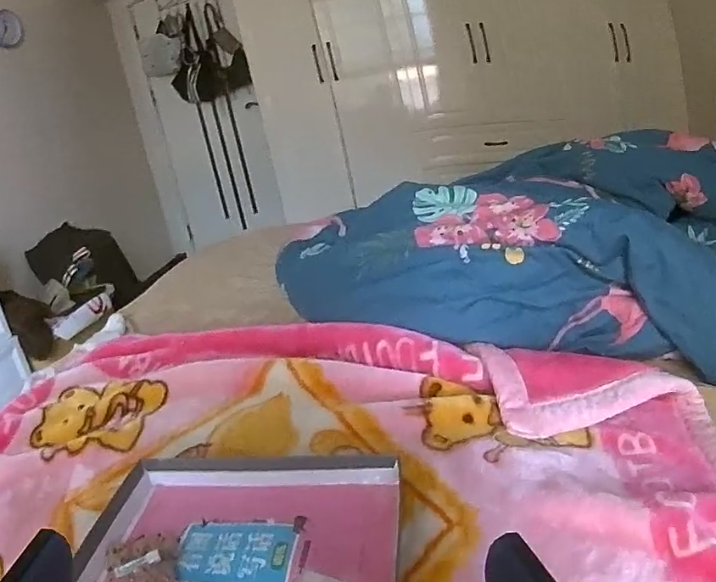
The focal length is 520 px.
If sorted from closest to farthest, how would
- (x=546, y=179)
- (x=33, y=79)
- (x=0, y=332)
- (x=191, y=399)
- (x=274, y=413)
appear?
(x=274, y=413) → (x=191, y=399) → (x=546, y=179) → (x=0, y=332) → (x=33, y=79)

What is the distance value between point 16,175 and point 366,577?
8.121 ft

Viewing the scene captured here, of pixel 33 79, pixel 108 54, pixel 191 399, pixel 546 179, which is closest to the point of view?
pixel 191 399

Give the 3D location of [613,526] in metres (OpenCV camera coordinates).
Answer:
(0.241, 0.197, 0.397)

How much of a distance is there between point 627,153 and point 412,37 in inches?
70.19

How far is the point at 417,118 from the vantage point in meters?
2.66

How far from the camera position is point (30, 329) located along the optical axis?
1.60 metres

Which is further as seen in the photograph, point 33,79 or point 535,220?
point 33,79

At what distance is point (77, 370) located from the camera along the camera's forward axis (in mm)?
801

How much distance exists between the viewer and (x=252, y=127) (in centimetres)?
330.7

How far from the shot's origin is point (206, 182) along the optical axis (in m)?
3.49

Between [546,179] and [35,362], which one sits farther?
[35,362]

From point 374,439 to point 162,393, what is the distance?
1.171 feet

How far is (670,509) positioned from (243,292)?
104.2cm

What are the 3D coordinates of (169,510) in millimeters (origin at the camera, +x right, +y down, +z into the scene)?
(-207, 239, 511)

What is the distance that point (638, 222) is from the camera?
0.63 meters

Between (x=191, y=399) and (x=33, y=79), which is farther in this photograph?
(x=33, y=79)

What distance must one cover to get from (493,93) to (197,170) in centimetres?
202.3

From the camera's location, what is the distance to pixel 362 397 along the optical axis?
66.7cm

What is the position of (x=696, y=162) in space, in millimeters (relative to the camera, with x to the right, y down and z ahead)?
(800, -341, 1018)

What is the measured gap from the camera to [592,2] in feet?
7.52

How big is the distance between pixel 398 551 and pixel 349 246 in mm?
570

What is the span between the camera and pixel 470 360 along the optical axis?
653 millimetres
